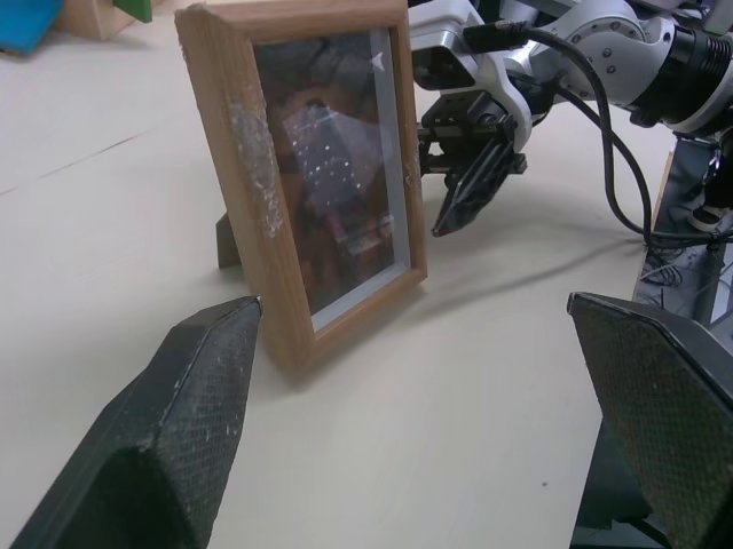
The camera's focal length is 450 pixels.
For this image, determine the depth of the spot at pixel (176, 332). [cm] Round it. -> About 7 centimetres
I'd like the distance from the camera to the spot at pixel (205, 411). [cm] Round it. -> About 7 centimetres
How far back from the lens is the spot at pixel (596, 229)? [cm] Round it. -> About 35 centimetres
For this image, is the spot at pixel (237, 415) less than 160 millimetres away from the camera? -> Yes
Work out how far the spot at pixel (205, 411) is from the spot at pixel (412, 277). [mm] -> About 207 millimetres
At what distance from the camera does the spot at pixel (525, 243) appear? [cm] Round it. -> About 32 centimetres
